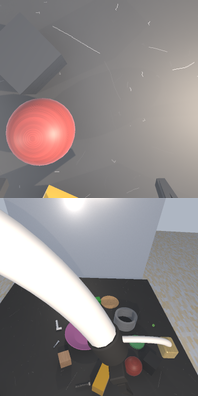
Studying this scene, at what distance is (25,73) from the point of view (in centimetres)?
13.8

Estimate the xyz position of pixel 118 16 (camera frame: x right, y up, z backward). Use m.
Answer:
(0.020, 0.085, -0.187)

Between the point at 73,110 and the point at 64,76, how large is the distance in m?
0.037

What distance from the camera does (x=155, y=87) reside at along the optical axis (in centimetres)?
19.1

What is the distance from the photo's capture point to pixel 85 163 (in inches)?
7.42

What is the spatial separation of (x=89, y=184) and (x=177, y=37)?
0.588 feet

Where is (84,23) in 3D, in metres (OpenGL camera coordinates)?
(-0.015, 0.077, -0.184)

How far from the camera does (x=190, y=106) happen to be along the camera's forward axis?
195 mm

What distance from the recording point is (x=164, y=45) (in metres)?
0.191

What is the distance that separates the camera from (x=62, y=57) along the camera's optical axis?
149 millimetres

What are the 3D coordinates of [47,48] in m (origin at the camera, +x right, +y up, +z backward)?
(-0.040, 0.039, -0.139)

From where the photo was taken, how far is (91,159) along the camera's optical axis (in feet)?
0.619

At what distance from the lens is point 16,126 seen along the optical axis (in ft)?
0.431

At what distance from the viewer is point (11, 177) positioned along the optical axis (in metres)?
0.183
